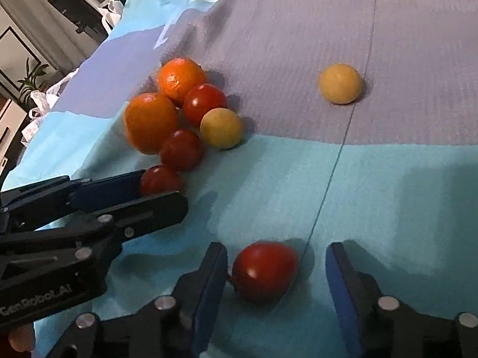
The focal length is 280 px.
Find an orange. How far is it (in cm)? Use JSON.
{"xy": [151, 114], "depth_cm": 17.1}
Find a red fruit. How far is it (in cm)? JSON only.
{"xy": [181, 151], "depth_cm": 16.8}
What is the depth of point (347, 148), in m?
0.150
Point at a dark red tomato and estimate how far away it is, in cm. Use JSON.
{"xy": [267, 267], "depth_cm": 11.0}
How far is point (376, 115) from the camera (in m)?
0.153
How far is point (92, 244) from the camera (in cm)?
9.3
